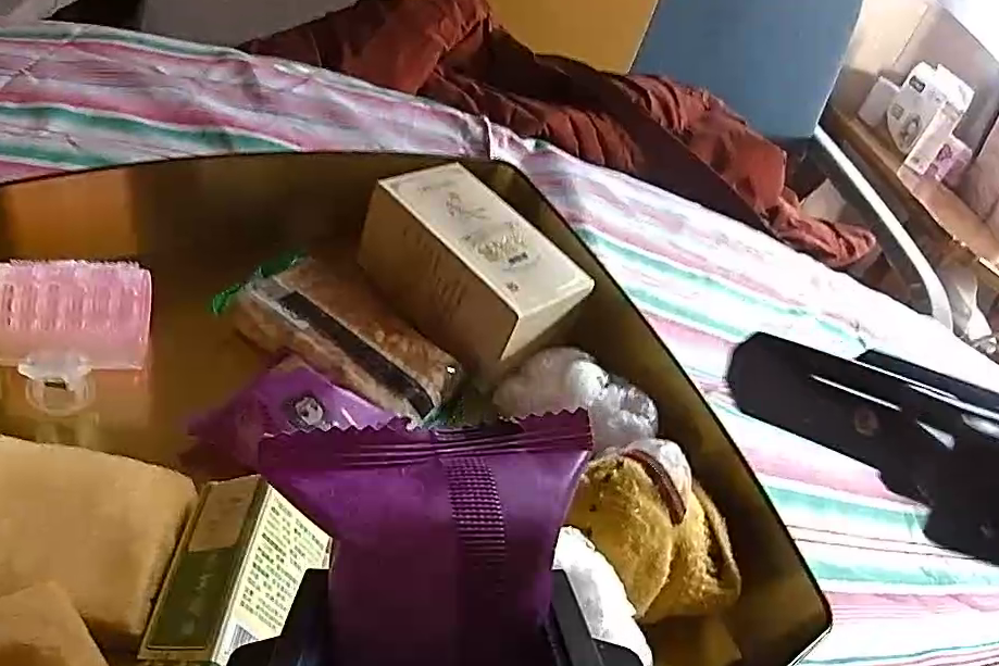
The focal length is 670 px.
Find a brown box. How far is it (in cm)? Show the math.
Position in the image: (445, 247)
Opposite edges: (376, 187), (545, 340)
Span in the image = √((545 - 376)² + (340 - 187)²) = 228 px
Physical span ≈ 10.2 cm
Distance from the camera = focal length × physical span / span in the image = 670 × 10.2 / 228 = 30.0 cm
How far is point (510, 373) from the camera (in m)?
0.288
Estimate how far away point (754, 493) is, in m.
0.235
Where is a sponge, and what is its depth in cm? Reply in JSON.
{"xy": [88, 522], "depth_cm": 16.8}
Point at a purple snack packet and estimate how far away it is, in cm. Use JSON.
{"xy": [445, 526], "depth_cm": 11.0}
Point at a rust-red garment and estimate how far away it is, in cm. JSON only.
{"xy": [667, 134], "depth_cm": 58.5}
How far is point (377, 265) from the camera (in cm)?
30.9
